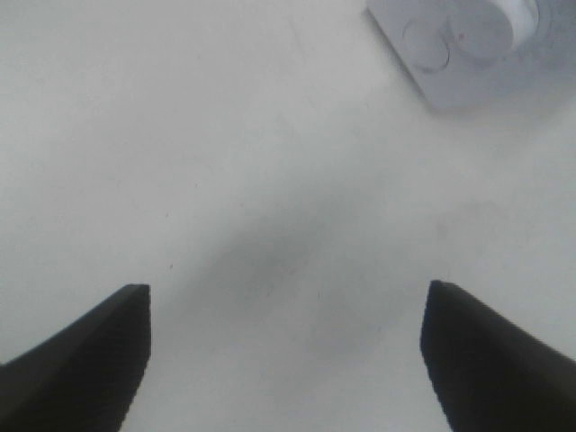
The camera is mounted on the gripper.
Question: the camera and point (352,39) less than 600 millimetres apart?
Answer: yes

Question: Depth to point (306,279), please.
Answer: 312 millimetres

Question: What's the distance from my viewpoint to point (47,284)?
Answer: 262 millimetres

